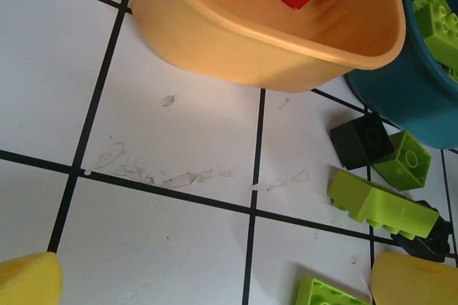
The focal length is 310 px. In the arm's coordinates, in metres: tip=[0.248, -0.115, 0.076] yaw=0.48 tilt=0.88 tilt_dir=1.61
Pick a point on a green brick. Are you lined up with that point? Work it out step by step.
Green brick: pixel (373, 203)
Spot straight below the gripper: (150, 263)
Gap right in the picture ≈ 0.123 m
Gap up in the picture ≈ 0.033 m
Picture right, in the arm's axes = (cos(yaw), sin(yaw)) = (cos(0.48), sin(0.48)) = (0.887, 0.462)
Picture up, in the arm's axes = (-sin(yaw), cos(yaw)) = (-0.462, 0.887)
Move = gap right × picture right + gap up × picture up = 0.123 × (0.887, 0.462) + 0.033 × (-0.462, 0.887) = (0.094, 0.086) m
Target = tip + move = (0.248, -0.115) + (0.094, 0.086) = (0.342, -0.029) m
Length of the move = √(0.094² + 0.086²) = 0.127 m
Lined up (within 0.02 m)? 0.127 ≥ 0.02, so no
